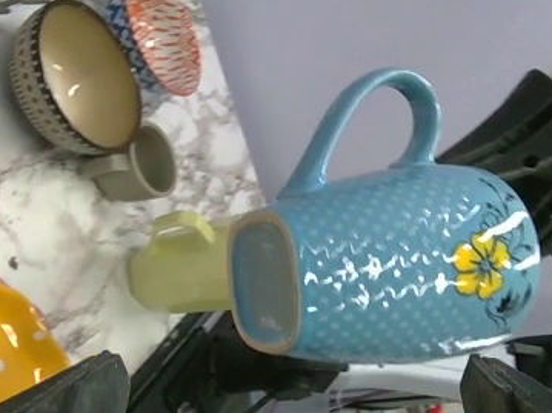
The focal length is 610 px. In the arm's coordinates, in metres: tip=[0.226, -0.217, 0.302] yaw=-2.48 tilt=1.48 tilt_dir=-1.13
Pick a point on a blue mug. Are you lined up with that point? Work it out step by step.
Blue mug: at (402, 263)
Going straight down, the gripper lands: left of the image
Error right in the image ≈ 0.046 m
Error up in the image ≈ 0.049 m
Image right, in the arm's axes = (cos(yaw), sin(yaw)) = (cos(-2.48), sin(-2.48)) = (-0.789, -0.614)
Image up, in the arm's axes = (-sin(yaw), cos(yaw)) = (0.614, -0.789)
Move = error right * image right + error up * image up = 0.046 * (-0.789, -0.614) + 0.049 * (0.614, -0.789) = (-0.006, -0.067) m
Goal = tip + move = (0.226, -0.217) + (-0.006, -0.067) = (0.220, -0.284) m
Length of the move = sqrt((-0.006)^2 + (-0.067)^2) = 0.067 m
Lined up (within 0.02 m)? 0.067 >= 0.02, so no
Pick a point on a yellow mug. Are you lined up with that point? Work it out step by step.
Yellow mug: at (177, 277)
Going straight down, the gripper lands: left of the image
Error right in the image ≈ 0.254 m
Error up in the image ≈ 0.195 m
Image right, in the arm's axes = (cos(yaw), sin(yaw)) = (cos(-2.48), sin(-2.48)) = (-0.789, -0.614)
Image up, in the arm's axes = (-sin(yaw), cos(yaw)) = (0.614, -0.789)
Move = error right * image right + error up * image up = 0.254 * (-0.789, -0.614) + 0.195 * (0.614, -0.789) = (-0.081, -0.310) m
Goal = tip + move = (0.226, -0.217) + (-0.081, -0.310) = (0.145, -0.527) m
Length of the move = sqrt((-0.081)^2 + (-0.310)^2) = 0.320 m
Lined up (within 0.02 m)? 0.320 >= 0.02, so no
